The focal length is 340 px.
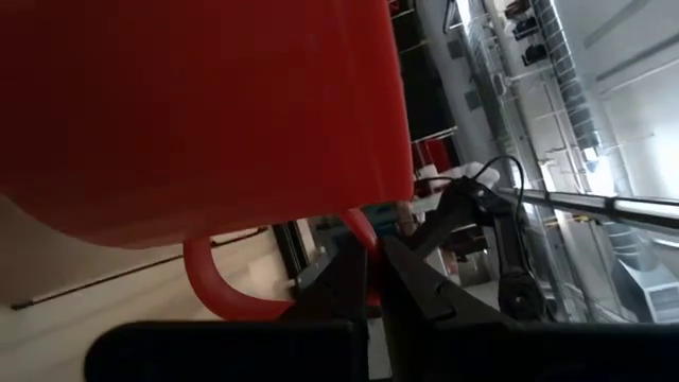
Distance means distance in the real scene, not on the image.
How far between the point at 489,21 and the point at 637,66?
1.683 m

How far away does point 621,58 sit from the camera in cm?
278.3

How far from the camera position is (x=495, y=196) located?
618 mm

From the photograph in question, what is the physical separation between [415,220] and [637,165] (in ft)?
7.102

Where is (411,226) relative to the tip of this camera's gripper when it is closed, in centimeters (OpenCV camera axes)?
(44.0, 19.1, 212.3)

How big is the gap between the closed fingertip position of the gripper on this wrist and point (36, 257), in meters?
0.255

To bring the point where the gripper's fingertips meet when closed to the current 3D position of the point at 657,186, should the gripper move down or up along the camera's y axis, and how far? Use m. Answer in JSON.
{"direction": "up", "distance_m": 0.084}

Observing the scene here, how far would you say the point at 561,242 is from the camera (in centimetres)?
390.3

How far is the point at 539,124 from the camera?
11.850 feet

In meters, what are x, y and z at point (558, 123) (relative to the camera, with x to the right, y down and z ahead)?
(2.269, -0.739, 3.564)

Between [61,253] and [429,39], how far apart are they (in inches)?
173.05

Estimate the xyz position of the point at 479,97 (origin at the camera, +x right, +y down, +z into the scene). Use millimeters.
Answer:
(1608, -1138, 4008)

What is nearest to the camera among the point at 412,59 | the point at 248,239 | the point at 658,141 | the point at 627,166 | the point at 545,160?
the point at 248,239

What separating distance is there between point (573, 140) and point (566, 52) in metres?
0.829

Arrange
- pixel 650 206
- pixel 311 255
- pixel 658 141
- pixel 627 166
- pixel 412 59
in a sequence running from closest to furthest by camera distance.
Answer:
pixel 311 255 < pixel 650 206 < pixel 658 141 < pixel 627 166 < pixel 412 59

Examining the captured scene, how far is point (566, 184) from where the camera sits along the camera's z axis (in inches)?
139.77

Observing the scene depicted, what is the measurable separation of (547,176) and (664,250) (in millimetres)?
1124

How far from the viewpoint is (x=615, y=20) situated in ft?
8.996

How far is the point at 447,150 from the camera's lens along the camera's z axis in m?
3.903

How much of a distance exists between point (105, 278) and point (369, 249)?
0.283 metres

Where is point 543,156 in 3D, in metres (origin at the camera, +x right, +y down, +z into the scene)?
(2.121, -0.396, 3.582)

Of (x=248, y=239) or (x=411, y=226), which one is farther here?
(x=411, y=226)

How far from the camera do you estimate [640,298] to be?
2880mm

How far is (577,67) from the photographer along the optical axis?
301.7cm

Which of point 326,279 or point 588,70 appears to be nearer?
point 326,279

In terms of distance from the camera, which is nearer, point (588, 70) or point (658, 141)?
point (658, 141)

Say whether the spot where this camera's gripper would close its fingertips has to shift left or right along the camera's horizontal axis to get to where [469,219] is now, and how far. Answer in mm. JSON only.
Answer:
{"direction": "right", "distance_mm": 231}
